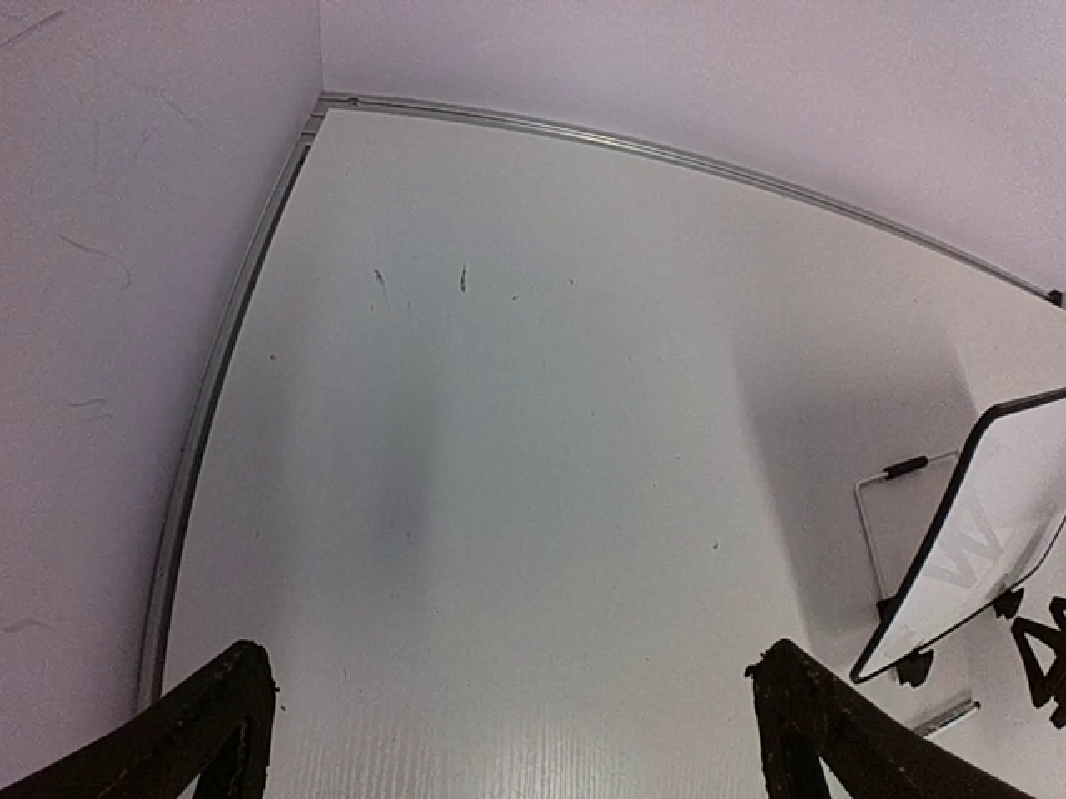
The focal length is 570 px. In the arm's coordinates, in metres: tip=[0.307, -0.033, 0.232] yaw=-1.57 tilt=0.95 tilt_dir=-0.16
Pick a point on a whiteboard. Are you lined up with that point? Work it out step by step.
Whiteboard: at (991, 525)
Spot straight below the gripper: (438, 667)
Offset right in the image ≈ 0.327 m
Offset up in the image ≈ 0.049 m
Image right, in the arm's axes = (cos(yaw), sin(yaw)) = (cos(-1.57), sin(-1.57)) = (0.001, -1.000)
Image up, in the arm's axes = (-sin(yaw), cos(yaw)) = (1.000, 0.001)
Move = offset right × image right + offset up × image up = 0.327 × (0.001, -1.000) + 0.049 × (1.000, 0.001) = (0.049, -0.327) m
Target = tip + move = (0.307, -0.033) + (0.049, -0.327) = (0.356, -0.360) m
Length of the move = √(0.049² + (-0.327)²) = 0.331 m
Lined up (within 0.02 m)? 0.331 ≥ 0.02, so no
